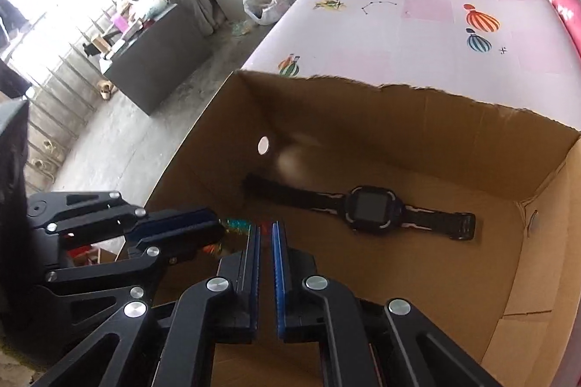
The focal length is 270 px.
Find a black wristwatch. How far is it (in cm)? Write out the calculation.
Location: (369, 208)
Opposite edges: (356, 230), (361, 186)
Size in pixels = √((361 − 356)² + (230 − 186)²) = 44 px
Real size ≈ 4.2 cm
Distance from the camera = focal length × real size / size in pixels = 270 × 4.2 / 44 = 25.8 cm
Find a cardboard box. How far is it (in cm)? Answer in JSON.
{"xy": [408, 124], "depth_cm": 20.0}
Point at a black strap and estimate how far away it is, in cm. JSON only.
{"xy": [258, 187], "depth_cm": 30.2}
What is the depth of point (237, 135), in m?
0.274
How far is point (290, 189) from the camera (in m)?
0.286
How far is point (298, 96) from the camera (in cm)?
24.5
